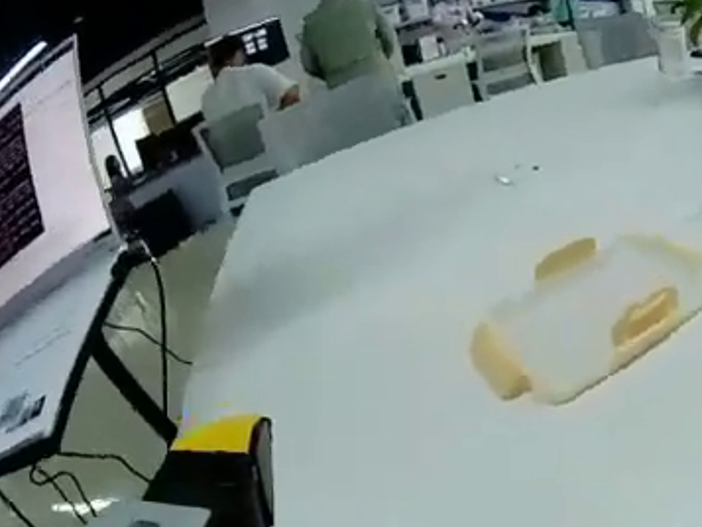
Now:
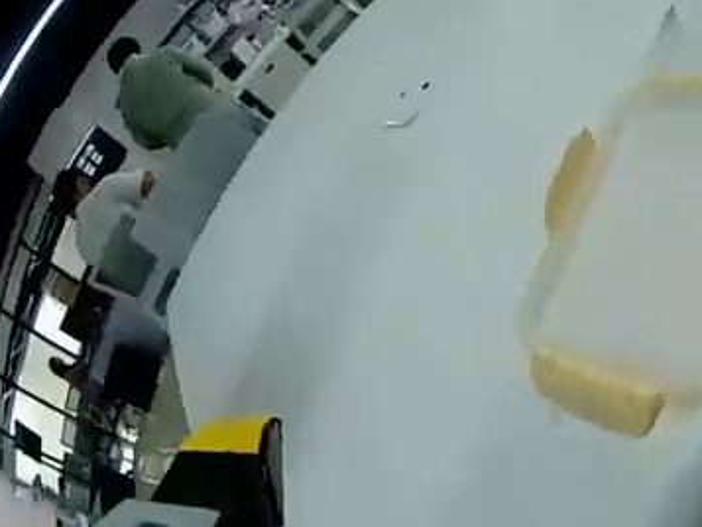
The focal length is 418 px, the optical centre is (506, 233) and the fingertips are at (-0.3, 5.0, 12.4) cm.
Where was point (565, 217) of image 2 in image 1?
[549, 277]
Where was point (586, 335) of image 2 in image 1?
[514, 338]
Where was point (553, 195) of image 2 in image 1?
[547, 262]
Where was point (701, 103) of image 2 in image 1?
[676, 261]
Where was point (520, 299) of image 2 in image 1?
[494, 304]
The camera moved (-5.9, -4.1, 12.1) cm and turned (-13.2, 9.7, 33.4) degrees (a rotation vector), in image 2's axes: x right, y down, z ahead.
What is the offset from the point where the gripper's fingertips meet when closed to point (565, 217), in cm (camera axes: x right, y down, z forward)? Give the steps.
Same point in image 1: (549, 277)
Lens distortion: small
Corrected for the turn = (549, 277) rotated by (13.2, -9.7, -33.4) degrees = (471, 175)
Disparity in x = 471 - 565 = -94 px
Pixels from centre = 471 - 506 = -35 px
Depth = (focal length × move right - pixels from centre × move ahead) / disparity = (418 × (-5.9) - (-35) × 12.1) / (-94) = (-2466.2 - (-423.5)) / (-94) = -2042.7 / (-94) = 21.7 cm
Right of the camera = (x - centre x) × depth / focal length = (565 - 506) × 21.7 / 418 = 3.1 cm
Down from the camera = (y - centre y) × depth / focal length = (217 - 233) × 21.7 / 418 = -0.8 cm
Offset = (right, down, depth) - fingertips = (3.1, -0.8, 21.7) - (-0.3, 5.0, 12.4) = (3.4, -5.8, 9.3) cm
Between the fingers? no
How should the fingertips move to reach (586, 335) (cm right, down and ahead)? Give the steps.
Same point in image 1: (514, 338)
Lens distortion: small
Corrected for the turn = (514, 338) rotated by (13.2, -9.7, -33.4) degrees = (475, 244)
Disparity in x = 475 - 586 = -111 px
Pixels from centre = 475 - 506 = -31 px
Depth = (focal length × move right - pixels from centre × move ahead) / disparity = (418 × (-5.9) - (-31) × 12.1) / (-111) = (-2466.2 - (-375.1)) / (-111) = -2091.1 / (-111) = 18.8 cm
Right of the camera ≈ 3.8 cm
Down from the camera ≈ 4.8 cm
Offset = (right, down, depth) - fingertips = (3.8, 4.8, 18.8) - (-0.3, 5.0, 12.4) = (4.1, -0.2, 6.4) cm
Between the fingers? no
